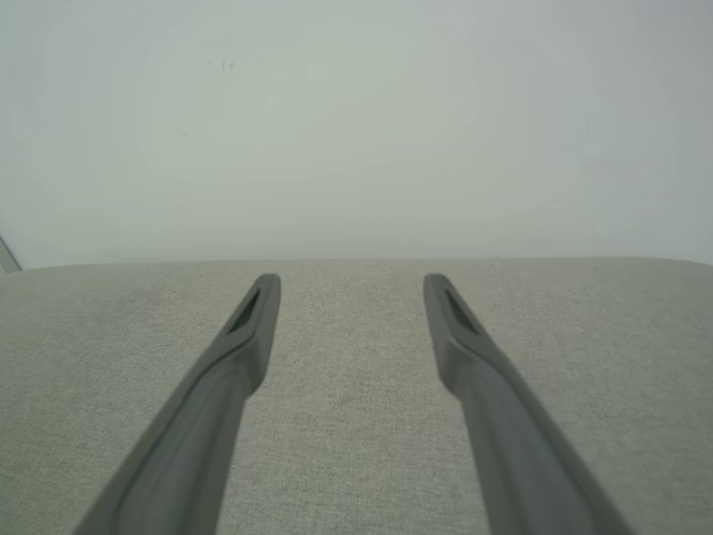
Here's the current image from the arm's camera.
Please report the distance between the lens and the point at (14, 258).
The depth is 80.3 centimeters.
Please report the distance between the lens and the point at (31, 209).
The depth is 71.8 centimeters.
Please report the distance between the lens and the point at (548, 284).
The depth is 38.9 centimeters.
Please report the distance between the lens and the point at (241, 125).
The depth is 56.8 centimeters.
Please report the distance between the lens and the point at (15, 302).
The depth is 46.6 centimeters.
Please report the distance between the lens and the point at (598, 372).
The depth is 27.7 centimeters.
